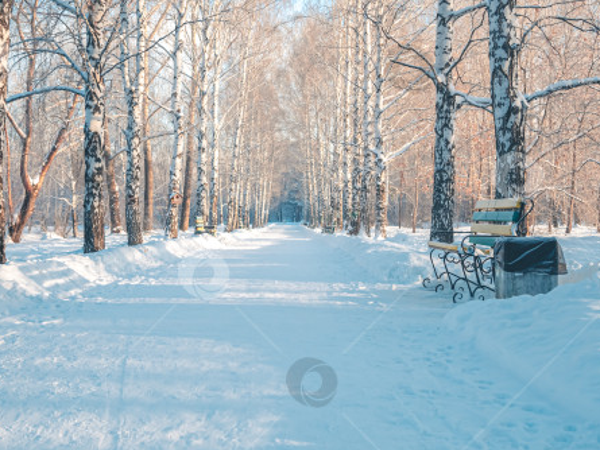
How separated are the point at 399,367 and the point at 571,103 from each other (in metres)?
22.9

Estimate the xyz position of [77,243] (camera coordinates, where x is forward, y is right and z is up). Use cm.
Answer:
(1549, -823, -62)

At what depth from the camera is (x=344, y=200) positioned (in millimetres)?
23635

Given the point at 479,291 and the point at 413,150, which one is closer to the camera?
the point at 479,291

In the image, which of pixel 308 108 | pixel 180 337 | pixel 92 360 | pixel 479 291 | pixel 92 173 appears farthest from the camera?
pixel 308 108

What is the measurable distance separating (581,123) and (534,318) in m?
19.7

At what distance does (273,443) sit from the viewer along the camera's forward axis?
242 centimetres

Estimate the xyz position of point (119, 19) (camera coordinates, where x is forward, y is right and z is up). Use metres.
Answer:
(8.40, -3.77, 4.28)

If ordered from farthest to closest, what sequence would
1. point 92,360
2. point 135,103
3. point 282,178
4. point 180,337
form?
point 282,178 → point 135,103 → point 180,337 → point 92,360

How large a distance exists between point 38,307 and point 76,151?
20.4 metres

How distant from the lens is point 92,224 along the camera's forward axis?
930 cm

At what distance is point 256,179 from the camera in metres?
41.7

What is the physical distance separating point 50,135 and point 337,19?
14141 mm

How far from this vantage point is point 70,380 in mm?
3177

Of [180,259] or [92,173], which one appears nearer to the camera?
[92,173]

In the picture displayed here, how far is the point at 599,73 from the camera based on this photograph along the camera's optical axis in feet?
59.3

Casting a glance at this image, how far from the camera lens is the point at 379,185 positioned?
15.5 metres

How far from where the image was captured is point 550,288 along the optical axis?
4.90 m

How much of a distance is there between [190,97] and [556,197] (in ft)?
70.2

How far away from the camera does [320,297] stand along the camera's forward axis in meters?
6.57

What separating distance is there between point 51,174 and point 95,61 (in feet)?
95.5

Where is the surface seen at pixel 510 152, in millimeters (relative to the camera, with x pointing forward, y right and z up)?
(6585, 3156, 1122)

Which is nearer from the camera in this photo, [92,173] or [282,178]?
[92,173]
